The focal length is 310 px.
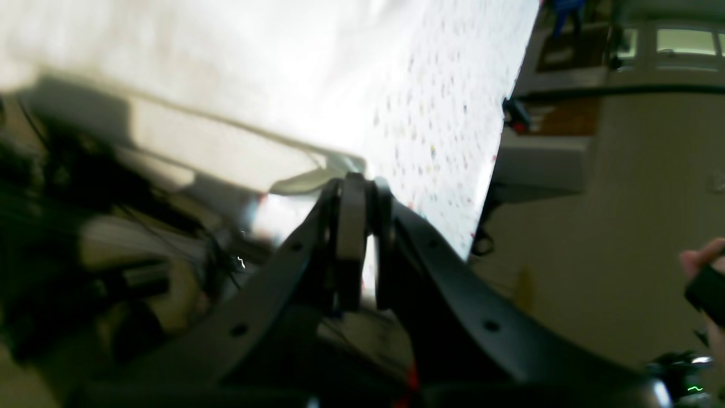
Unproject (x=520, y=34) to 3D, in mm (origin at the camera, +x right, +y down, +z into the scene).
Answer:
(315, -340, 619)

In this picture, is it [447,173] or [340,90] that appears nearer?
[340,90]

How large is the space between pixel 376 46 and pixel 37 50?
0.230 metres

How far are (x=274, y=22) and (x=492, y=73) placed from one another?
1.489 ft

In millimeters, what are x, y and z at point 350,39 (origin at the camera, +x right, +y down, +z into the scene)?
(-10, -134, 252)

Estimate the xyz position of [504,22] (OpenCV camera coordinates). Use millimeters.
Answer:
(248, -320, 541)

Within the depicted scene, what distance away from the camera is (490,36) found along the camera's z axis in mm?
501

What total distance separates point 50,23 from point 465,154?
46.5cm

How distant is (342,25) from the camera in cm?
24.1

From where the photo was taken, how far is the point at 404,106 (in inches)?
13.21

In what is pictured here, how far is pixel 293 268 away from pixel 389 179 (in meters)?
0.265

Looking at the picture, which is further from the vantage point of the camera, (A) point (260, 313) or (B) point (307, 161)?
(B) point (307, 161)

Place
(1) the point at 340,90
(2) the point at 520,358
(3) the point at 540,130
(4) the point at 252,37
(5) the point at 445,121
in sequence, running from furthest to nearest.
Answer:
(3) the point at 540,130
(5) the point at 445,121
(1) the point at 340,90
(4) the point at 252,37
(2) the point at 520,358

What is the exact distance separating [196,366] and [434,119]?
0.386 meters

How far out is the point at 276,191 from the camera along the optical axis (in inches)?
8.63

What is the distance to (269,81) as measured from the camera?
19.8 centimetres

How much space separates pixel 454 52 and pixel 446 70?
3.6cm

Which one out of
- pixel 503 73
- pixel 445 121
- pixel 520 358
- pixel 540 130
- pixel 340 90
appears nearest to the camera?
pixel 520 358

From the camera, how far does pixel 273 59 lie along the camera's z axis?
0.198 m

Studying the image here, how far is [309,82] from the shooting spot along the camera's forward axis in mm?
225

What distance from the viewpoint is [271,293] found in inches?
2.60

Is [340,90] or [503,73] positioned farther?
[503,73]

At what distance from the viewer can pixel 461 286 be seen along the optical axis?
67mm
